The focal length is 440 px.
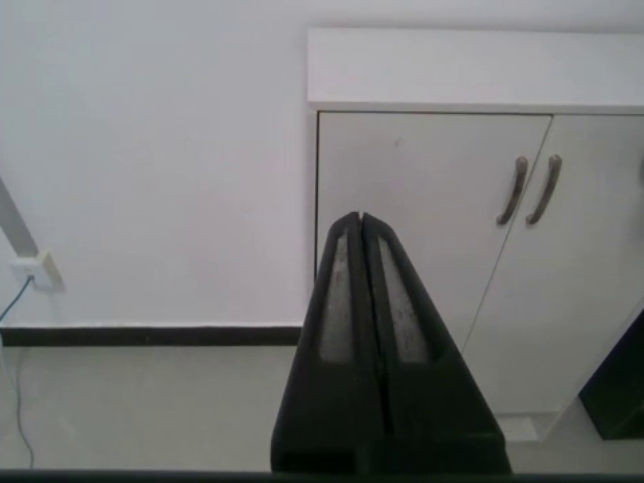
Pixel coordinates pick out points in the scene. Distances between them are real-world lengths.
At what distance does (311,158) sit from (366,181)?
0.057 m

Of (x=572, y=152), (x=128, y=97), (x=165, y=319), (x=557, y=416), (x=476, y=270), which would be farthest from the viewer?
(x=165, y=319)

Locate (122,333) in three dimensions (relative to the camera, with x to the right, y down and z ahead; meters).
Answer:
(-0.407, 0.188, 0.895)

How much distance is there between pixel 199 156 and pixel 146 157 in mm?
77

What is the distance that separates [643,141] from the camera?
1.301 feet

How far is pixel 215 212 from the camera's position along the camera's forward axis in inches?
28.12

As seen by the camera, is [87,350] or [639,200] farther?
[87,350]

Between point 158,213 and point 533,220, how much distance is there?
549mm

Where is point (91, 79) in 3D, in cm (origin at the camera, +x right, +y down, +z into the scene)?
(-29.8, -21.0, 57.1)

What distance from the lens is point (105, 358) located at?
0.905m

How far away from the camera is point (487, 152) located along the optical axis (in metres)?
0.396

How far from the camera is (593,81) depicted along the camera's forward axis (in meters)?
0.409

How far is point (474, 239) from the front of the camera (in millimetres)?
465

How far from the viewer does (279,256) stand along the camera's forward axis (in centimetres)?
78.4

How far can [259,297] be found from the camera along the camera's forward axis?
0.852 meters

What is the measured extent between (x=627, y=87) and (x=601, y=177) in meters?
0.083

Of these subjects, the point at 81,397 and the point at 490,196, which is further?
the point at 81,397

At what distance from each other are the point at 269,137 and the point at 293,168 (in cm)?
6.1

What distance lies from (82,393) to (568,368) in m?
0.868

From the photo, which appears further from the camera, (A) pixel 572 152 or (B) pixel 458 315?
(B) pixel 458 315

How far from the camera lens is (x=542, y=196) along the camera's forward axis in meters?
0.429

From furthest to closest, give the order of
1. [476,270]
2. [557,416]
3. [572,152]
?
[557,416] → [476,270] → [572,152]

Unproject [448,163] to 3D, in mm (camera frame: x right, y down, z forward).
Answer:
(115, -71, 400)
